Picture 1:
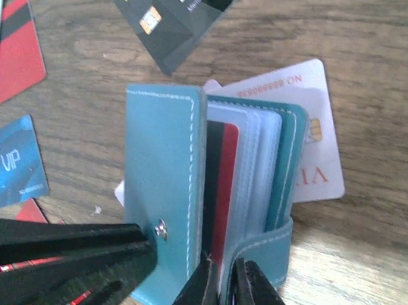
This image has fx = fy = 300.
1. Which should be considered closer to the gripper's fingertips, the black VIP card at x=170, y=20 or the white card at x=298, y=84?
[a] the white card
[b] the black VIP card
[a]
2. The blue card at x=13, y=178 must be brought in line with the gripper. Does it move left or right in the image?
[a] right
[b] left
[a]
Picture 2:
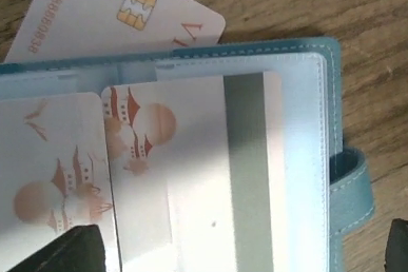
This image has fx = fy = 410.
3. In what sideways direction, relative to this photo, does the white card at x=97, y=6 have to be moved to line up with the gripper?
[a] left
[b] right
[b]
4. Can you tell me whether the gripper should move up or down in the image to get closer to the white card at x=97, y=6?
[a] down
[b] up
[b]
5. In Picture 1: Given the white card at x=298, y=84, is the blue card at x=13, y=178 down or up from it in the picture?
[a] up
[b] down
[b]
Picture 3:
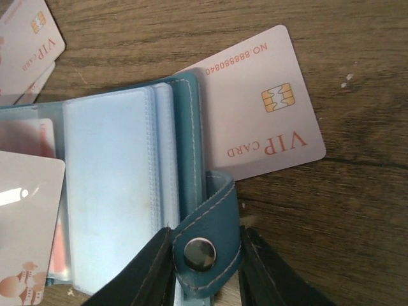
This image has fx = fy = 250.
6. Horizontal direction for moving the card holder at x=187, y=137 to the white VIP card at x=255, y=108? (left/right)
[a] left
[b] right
[b]
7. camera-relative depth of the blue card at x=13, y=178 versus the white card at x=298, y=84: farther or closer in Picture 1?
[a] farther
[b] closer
[a]
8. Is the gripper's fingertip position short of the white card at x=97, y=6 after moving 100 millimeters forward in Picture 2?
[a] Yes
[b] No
[b]
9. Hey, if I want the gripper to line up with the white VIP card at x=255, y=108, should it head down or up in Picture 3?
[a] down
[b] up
[b]
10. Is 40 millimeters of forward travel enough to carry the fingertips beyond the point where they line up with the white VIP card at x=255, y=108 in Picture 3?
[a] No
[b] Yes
[b]
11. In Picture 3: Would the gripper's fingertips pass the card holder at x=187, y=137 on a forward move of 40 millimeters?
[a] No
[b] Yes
[b]
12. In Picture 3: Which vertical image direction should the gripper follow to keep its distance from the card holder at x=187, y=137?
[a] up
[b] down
[b]
